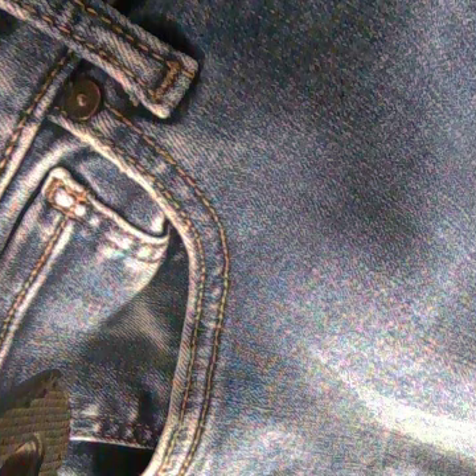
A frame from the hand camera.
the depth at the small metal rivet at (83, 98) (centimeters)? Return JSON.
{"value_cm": 11.5}
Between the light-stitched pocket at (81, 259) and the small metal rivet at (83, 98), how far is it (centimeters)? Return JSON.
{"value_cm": 4.8}
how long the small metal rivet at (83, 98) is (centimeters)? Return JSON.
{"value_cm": 1.2}
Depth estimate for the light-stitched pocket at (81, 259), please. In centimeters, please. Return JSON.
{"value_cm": 13.1}
